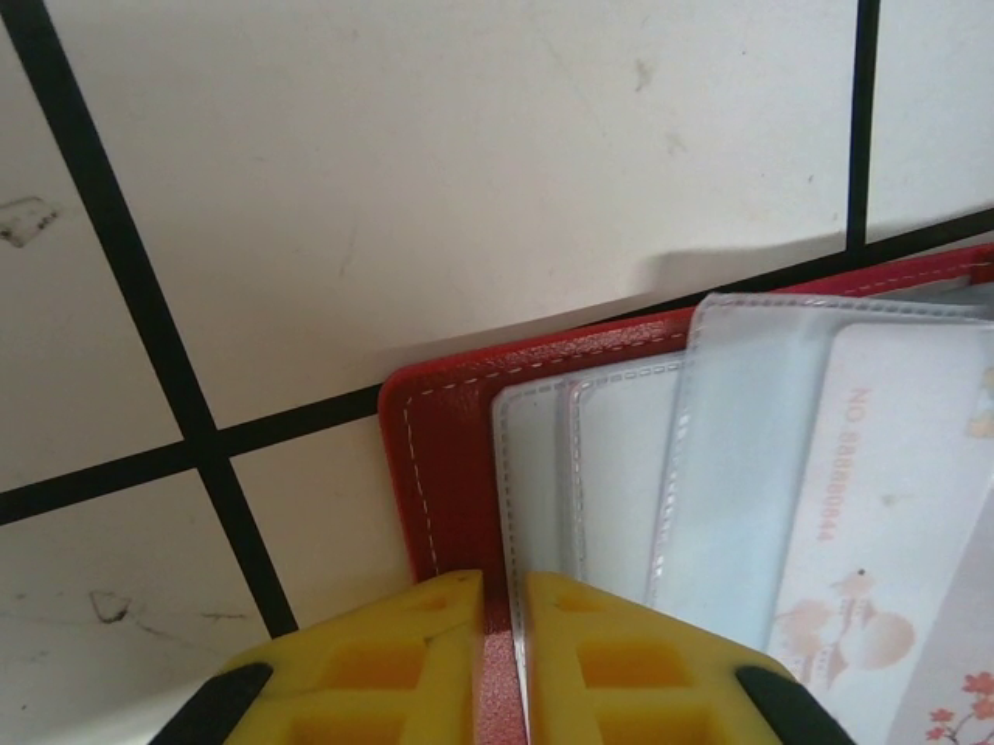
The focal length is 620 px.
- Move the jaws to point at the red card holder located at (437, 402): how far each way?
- 0.9 centimetres to the left and 3.3 centimetres up to line up with the red card holder located at (437, 402).
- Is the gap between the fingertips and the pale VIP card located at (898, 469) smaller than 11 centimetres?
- yes
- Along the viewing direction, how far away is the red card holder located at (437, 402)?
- Looks like 8.0 centimetres.
